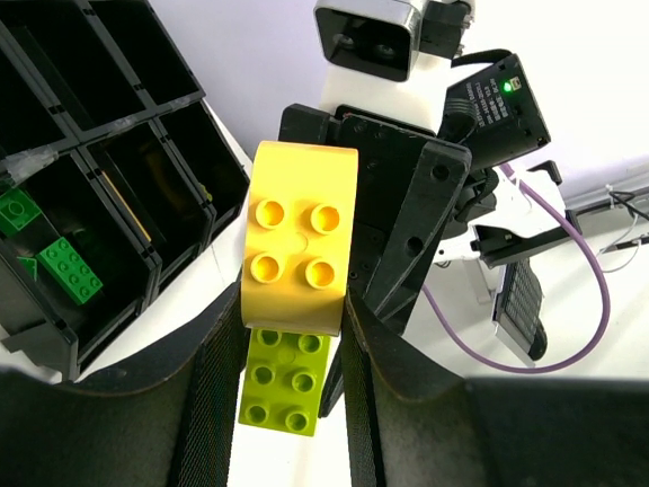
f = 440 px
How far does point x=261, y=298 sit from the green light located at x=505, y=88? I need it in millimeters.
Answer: 192 mm.
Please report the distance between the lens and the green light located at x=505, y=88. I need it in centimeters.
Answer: 24.3 cm.
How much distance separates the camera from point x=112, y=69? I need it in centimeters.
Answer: 47.4 cm.
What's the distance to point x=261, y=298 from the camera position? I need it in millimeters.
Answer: 131 mm.
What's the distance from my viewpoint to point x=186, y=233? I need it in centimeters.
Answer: 55.5 cm.
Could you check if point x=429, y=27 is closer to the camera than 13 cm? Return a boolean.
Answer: False
